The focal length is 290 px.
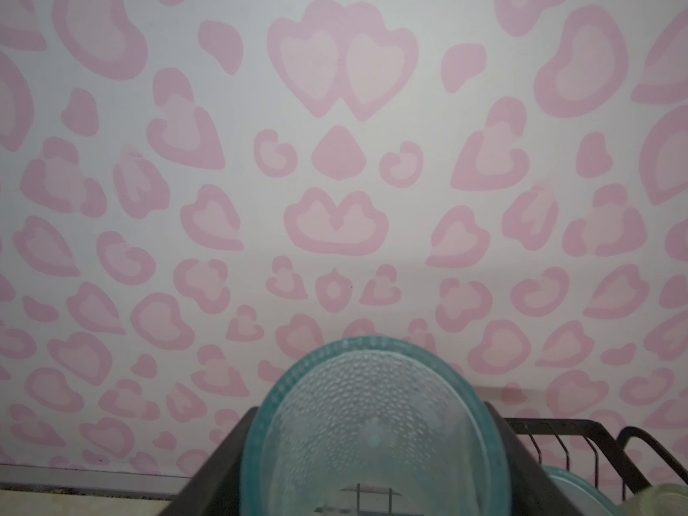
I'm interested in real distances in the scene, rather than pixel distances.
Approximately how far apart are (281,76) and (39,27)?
0.632ft

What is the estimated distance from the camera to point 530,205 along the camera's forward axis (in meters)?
0.262

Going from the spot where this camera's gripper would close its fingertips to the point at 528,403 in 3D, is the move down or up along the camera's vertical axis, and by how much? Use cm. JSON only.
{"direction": "down", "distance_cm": 12.1}

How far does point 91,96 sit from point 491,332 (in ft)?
1.443

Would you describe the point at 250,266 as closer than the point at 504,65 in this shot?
No

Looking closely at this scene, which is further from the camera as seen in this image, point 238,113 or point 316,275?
point 316,275

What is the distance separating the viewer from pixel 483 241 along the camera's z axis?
28.0cm

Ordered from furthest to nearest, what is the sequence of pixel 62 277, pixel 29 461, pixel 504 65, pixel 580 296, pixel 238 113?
1. pixel 29 461
2. pixel 62 277
3. pixel 580 296
4. pixel 238 113
5. pixel 504 65

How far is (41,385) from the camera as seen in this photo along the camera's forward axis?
39.8 centimetres

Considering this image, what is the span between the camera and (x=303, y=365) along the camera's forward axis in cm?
8.2

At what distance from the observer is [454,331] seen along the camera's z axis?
0.319 m

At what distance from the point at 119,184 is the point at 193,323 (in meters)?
0.151

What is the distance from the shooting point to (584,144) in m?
0.239

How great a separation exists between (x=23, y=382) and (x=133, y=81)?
1.293 feet

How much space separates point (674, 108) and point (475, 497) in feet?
1.104

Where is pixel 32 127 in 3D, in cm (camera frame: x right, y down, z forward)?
(-27.6, -11.0, 28.0)

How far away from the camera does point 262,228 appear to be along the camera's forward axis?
11.71 inches

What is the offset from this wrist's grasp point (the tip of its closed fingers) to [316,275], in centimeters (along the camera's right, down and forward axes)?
(-3.4, -3.3, 21.7)

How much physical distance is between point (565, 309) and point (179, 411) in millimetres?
489

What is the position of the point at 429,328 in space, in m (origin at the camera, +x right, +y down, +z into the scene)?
(0.099, 0.075, 0.321)

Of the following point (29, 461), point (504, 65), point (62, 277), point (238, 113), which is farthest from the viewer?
point (29, 461)

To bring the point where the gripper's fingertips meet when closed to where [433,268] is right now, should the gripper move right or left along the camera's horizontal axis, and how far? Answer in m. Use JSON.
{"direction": "right", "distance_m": 0.089}

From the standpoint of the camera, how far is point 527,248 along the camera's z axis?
277 millimetres

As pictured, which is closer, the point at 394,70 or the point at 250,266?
the point at 394,70

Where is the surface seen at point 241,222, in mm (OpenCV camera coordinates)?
(-101, -33, 297)

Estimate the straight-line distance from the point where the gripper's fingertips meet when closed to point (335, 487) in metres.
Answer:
0.023

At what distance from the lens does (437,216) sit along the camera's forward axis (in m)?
0.276
